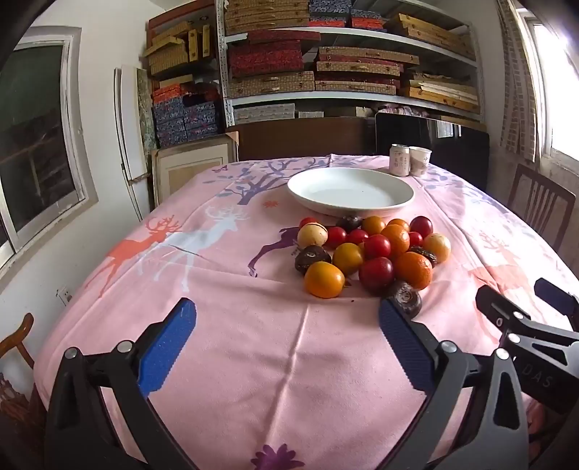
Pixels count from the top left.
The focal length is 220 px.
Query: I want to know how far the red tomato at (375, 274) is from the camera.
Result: 20.9 cm
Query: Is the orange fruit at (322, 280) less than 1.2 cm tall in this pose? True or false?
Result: False
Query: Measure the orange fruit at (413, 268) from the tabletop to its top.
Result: 3.5 cm
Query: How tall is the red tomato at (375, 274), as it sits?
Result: 3.1 cm
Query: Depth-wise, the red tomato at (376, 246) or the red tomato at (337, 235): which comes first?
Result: The red tomato at (376, 246)
